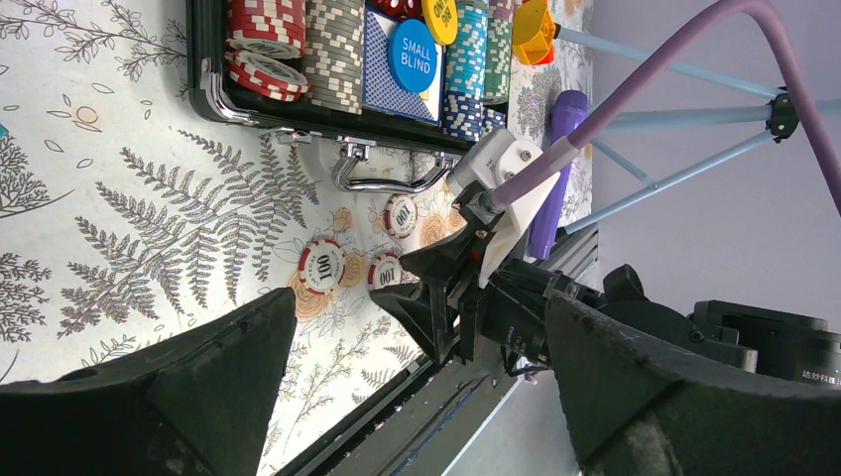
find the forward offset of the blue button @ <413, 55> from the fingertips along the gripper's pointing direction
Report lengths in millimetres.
220 mm in the pointing direction.
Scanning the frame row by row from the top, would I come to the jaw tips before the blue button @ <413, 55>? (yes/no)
No.
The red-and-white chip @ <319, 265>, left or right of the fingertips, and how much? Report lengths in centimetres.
Approximately 7.0 cm left.
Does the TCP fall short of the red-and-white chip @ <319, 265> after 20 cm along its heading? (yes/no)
no
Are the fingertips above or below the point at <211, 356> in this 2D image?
In the 2D image, the fingertips are above the point at <211, 356>.
